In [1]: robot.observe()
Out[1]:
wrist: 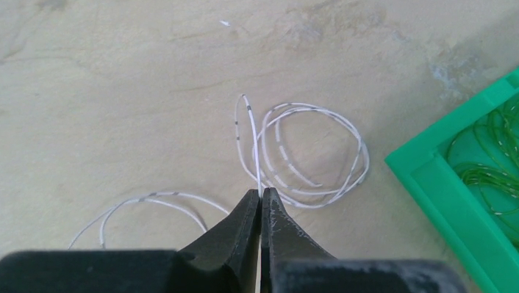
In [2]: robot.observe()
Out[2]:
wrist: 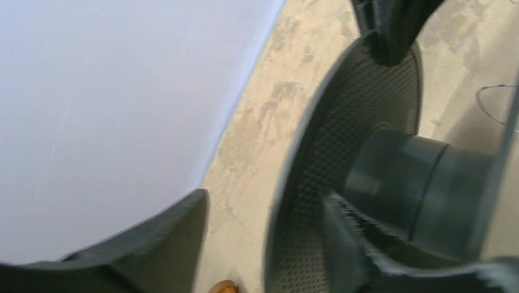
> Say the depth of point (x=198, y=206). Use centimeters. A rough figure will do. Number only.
13
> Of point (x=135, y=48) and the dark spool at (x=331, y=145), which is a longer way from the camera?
point (x=135, y=48)
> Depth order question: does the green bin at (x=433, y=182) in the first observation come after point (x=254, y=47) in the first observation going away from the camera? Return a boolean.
False
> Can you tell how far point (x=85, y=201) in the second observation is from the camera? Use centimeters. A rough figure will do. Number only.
56
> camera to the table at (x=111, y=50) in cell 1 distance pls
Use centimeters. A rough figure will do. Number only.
24
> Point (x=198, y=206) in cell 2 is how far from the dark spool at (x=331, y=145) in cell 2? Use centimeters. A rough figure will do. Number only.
7
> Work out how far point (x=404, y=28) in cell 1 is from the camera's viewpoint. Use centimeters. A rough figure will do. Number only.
24
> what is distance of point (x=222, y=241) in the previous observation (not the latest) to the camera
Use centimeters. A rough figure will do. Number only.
8
